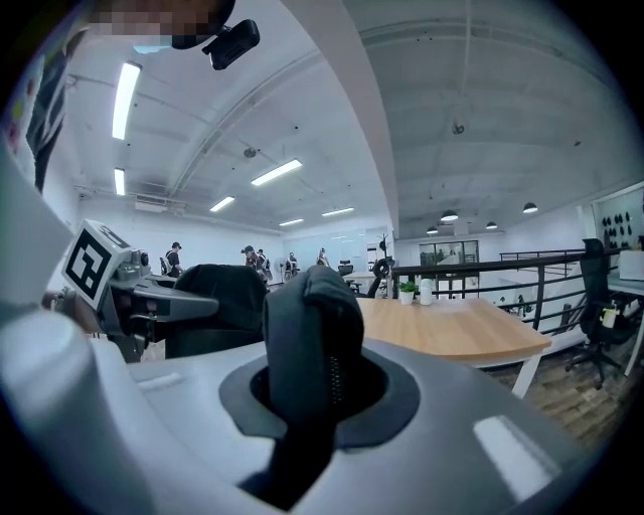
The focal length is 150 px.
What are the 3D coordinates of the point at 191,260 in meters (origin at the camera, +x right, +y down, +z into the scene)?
(-4.679, 0.120, 4.486)

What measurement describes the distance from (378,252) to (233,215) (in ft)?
20.177

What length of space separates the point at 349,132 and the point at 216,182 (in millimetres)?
4019

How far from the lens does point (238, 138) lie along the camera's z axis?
2470mm

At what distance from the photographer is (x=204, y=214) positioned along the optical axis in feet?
15.306

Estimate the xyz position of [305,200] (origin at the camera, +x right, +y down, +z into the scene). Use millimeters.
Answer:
(-679, -2285, 5963)

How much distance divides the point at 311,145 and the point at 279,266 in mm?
5279

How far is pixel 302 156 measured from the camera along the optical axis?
3.379 meters

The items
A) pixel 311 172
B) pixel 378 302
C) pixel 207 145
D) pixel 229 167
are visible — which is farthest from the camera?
pixel 311 172

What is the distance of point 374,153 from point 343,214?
509.4 cm

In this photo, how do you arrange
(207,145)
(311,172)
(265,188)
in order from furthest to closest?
(265,188)
(311,172)
(207,145)

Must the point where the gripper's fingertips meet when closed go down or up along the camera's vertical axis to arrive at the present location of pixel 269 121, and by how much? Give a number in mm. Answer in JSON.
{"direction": "up", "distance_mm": 2594}

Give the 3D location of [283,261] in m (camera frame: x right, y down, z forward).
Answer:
(-1.836, 0.206, 7.062)

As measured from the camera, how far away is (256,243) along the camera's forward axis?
6.585 meters

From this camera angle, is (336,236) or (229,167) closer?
(229,167)

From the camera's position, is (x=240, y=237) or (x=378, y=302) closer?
(x=378, y=302)

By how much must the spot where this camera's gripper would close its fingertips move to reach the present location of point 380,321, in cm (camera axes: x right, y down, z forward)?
(35.1, 32.7, 71.4)

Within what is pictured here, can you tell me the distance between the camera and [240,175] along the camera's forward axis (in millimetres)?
3806

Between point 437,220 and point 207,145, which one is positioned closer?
point 207,145

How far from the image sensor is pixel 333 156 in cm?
346.1

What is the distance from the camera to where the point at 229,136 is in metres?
2.348

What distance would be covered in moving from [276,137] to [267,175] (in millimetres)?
920

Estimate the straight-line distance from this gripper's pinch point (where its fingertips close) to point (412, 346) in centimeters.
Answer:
63.1

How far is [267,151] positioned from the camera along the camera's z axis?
3.038 meters

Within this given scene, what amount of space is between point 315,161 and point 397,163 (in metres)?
2.299

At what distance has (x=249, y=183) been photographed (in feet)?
14.063

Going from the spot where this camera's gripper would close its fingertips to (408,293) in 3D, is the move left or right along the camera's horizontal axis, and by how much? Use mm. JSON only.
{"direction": "right", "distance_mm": 648}
